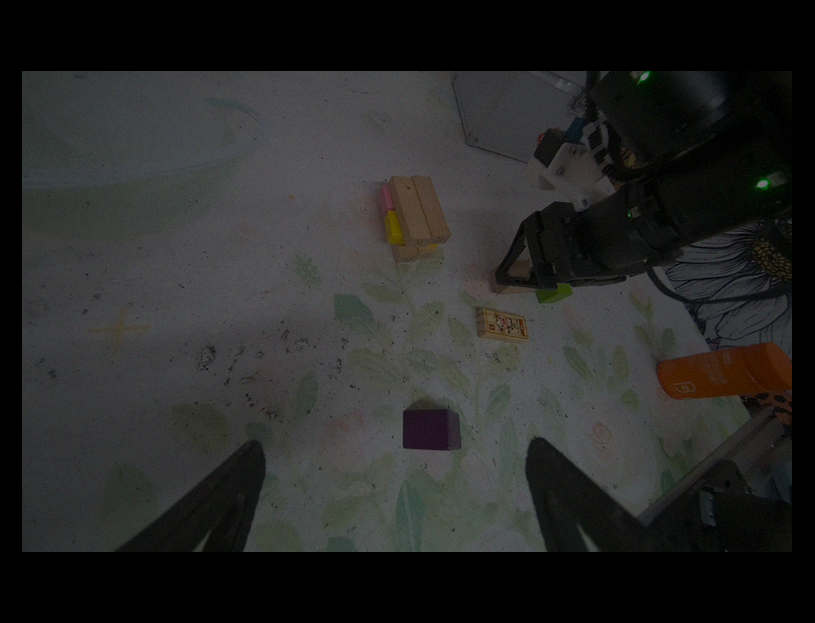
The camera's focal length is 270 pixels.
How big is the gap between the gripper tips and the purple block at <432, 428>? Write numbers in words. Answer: Fifteen centimetres.
